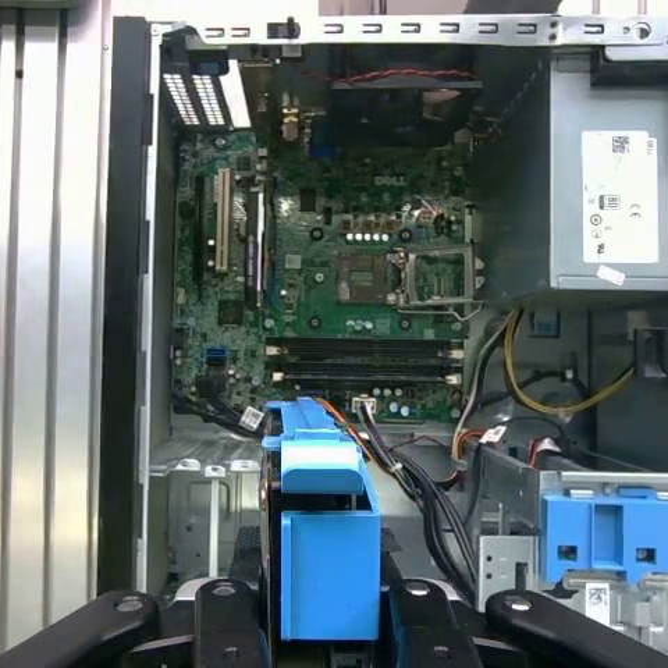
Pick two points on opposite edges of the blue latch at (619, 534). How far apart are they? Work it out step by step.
True span ≈ 4.2 cm
Edge pixels: (619, 493), (619, 571)
Apparent span = 571 − 493 = 78 px
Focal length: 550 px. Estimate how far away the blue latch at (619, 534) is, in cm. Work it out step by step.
Depth = focal length × true span ÷ apparent span = 550 × 4.2 ÷ 78 = 29.6 cm
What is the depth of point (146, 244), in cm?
32.0
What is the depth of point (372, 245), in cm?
46.5
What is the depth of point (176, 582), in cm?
46.5
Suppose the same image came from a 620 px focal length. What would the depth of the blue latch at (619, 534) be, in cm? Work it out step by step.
Depth = focal length × true span ÷ apparent span = 620 × 4.2 ÷ 78 = 33.4 cm
